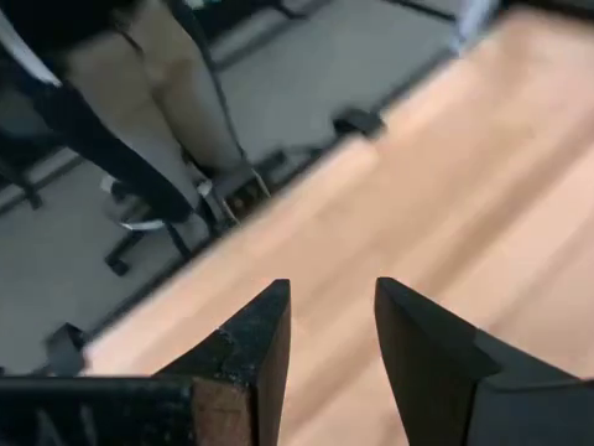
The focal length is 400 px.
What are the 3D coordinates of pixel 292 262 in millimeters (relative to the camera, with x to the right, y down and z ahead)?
(-4, 36, 369)

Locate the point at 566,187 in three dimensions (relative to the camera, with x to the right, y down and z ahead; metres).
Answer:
(0.231, -0.030, 0.346)

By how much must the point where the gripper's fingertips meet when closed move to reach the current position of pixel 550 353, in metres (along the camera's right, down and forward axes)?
(0.166, 0.071, 0.168)

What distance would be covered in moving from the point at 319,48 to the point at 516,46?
5.722 feet

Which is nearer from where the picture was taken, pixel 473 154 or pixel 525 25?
pixel 473 154

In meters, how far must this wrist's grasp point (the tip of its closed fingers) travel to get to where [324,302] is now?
0.235

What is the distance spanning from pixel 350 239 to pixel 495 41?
317 mm

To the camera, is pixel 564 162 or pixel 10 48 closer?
pixel 564 162

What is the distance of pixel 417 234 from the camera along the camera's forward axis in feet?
1.164

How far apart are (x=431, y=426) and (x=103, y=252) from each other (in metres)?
1.583

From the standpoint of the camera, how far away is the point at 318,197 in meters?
0.405

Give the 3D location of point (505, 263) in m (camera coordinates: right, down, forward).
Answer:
(0.166, 0.032, 0.321)

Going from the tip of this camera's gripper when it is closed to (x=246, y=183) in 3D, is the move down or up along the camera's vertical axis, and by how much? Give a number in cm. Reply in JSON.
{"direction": "up", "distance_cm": 5.6}

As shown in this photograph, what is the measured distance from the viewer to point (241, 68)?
2.101 meters

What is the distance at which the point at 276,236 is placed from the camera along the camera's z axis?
39.1 cm

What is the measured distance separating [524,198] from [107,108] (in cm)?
62.9

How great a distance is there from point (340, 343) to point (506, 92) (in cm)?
31.9

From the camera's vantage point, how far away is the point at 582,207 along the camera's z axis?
332mm

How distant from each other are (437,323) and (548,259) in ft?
0.960

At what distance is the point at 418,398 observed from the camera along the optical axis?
78 mm

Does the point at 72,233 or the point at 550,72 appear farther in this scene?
the point at 72,233

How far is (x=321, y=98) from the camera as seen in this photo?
5.954 ft

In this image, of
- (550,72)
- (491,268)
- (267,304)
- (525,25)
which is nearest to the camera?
(267,304)

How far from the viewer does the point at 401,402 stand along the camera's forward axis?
8.7cm

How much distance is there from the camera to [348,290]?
340 millimetres

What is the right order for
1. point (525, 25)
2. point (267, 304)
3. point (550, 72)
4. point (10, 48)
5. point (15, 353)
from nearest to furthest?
1. point (267, 304)
2. point (550, 72)
3. point (525, 25)
4. point (10, 48)
5. point (15, 353)

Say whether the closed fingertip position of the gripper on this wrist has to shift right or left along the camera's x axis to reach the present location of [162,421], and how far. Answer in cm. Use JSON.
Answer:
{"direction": "left", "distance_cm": 2.1}
